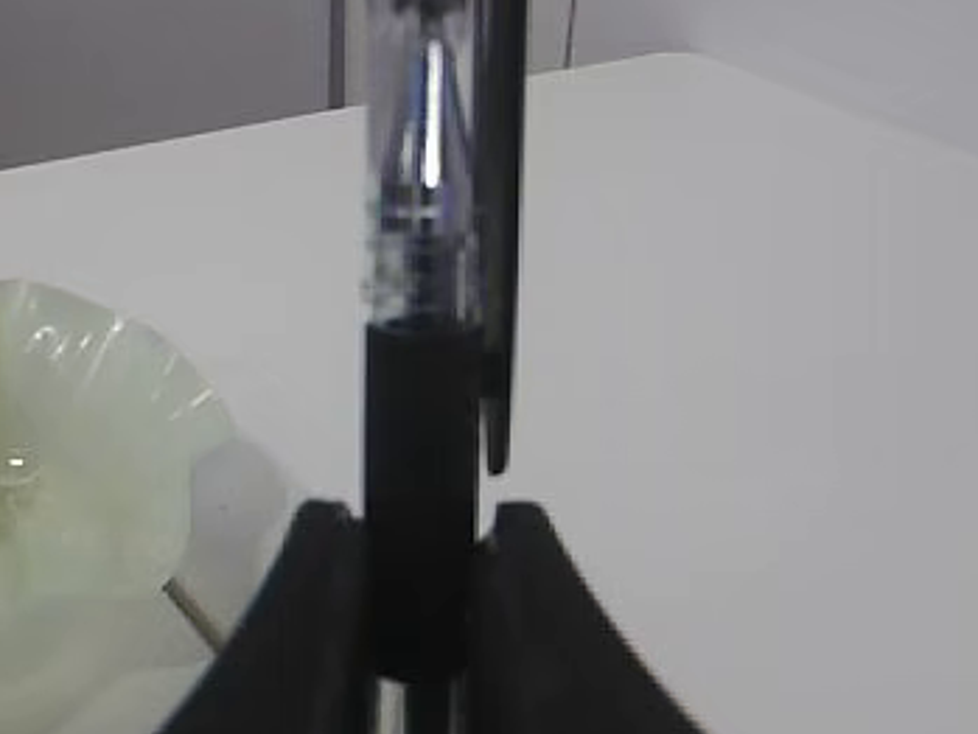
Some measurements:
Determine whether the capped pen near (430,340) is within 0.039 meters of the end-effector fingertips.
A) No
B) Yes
B) Yes
